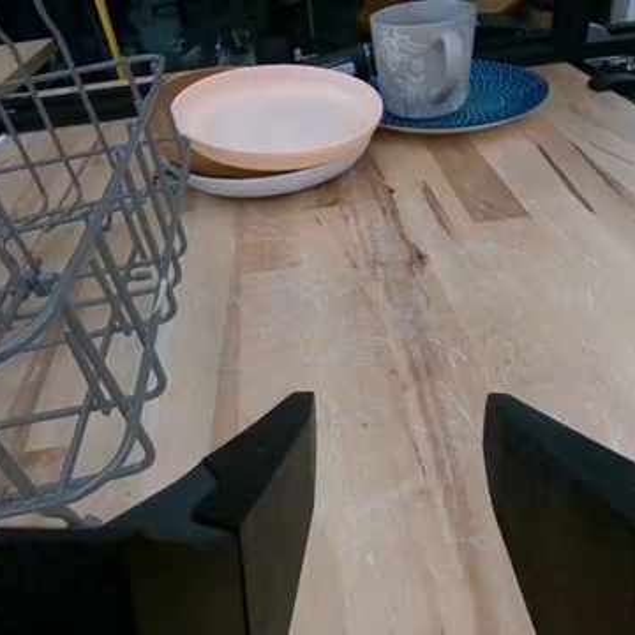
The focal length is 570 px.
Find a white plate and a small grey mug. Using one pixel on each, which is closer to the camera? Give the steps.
White plate: at (277, 182), depth ≈ 46.2 cm
Small grey mug: at (420, 55), depth ≈ 53.4 cm
Comparison: 46.2 < 53.4
Answer: white plate
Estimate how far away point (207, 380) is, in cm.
32.3
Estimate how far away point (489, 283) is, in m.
0.37
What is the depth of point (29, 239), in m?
0.46
